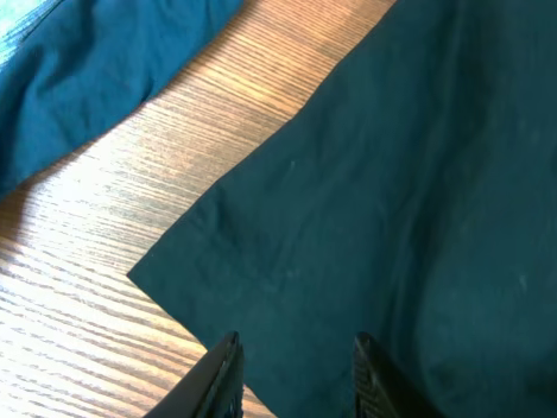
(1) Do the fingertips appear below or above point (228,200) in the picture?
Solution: below
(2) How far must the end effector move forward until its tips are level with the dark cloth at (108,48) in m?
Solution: roughly 0.149 m
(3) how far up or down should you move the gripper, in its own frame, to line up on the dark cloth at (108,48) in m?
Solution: up 0.062 m
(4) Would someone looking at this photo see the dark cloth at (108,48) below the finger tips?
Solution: no
